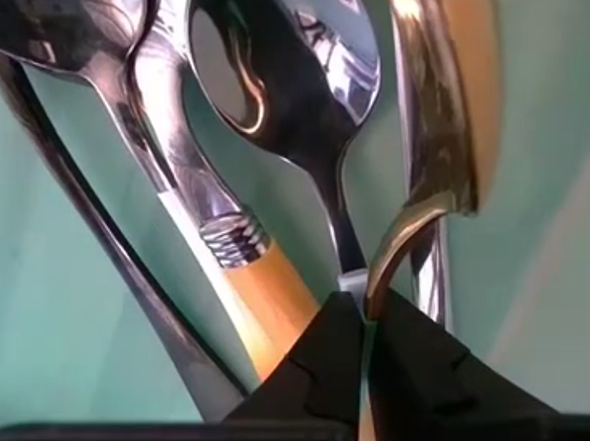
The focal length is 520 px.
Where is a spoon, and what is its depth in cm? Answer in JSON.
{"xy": [282, 45], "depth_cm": 8.9}
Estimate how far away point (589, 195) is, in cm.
10.1
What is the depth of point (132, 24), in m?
0.091
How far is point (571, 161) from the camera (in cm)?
9.7
